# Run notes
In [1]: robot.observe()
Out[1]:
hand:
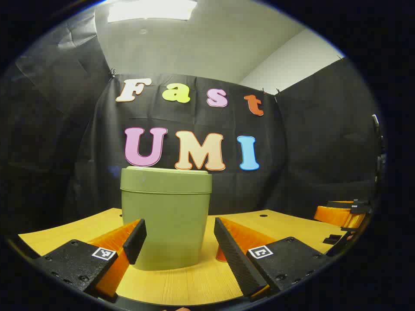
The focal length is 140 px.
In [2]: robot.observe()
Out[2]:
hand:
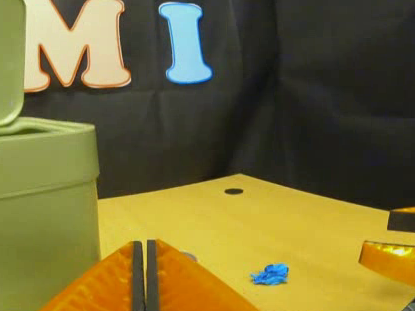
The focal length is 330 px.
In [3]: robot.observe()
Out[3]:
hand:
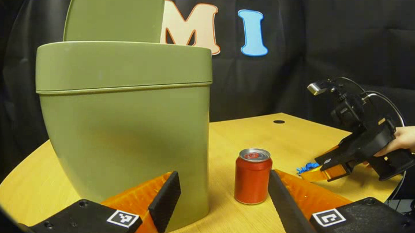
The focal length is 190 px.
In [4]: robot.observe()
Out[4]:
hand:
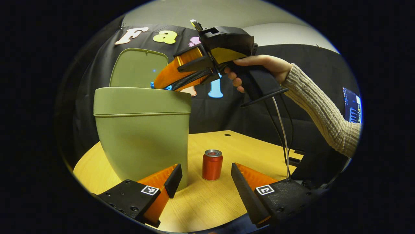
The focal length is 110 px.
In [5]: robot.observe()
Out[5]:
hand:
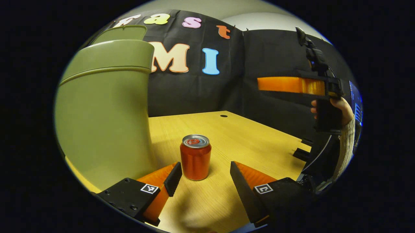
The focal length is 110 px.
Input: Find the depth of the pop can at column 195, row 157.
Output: 158 millimetres
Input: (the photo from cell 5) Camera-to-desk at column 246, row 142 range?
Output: 397 millimetres
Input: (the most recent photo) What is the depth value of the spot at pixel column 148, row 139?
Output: 122 millimetres
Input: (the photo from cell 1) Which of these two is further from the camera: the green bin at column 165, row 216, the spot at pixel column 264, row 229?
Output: The spot at pixel column 264, row 229
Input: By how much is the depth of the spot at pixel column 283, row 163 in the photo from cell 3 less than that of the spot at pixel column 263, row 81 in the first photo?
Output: 1096 millimetres
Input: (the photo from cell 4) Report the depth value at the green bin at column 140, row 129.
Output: 132 millimetres
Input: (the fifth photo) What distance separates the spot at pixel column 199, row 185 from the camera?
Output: 191 millimetres
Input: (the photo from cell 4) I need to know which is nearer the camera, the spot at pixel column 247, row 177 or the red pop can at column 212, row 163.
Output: The spot at pixel column 247, row 177
